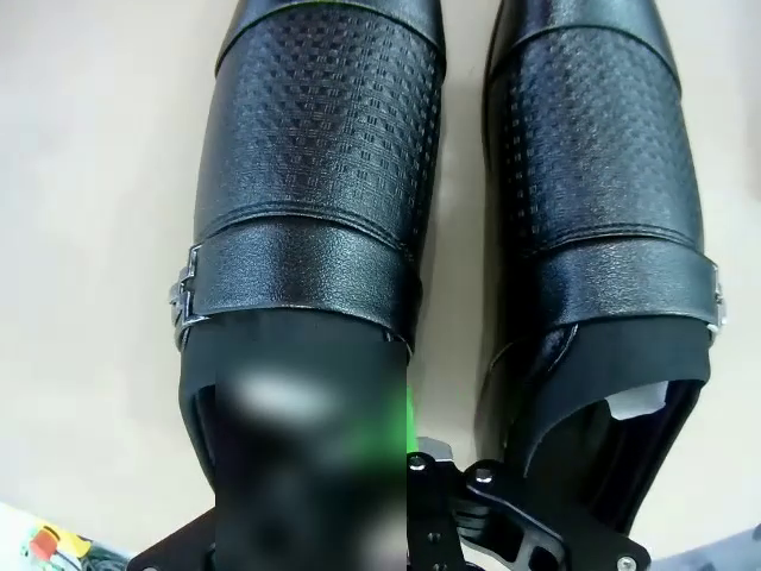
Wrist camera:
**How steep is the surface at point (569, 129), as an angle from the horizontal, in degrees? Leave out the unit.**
38

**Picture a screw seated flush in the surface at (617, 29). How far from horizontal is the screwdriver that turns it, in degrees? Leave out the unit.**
76

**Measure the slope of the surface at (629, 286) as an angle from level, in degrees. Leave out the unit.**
43

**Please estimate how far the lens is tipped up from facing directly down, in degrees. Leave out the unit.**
18

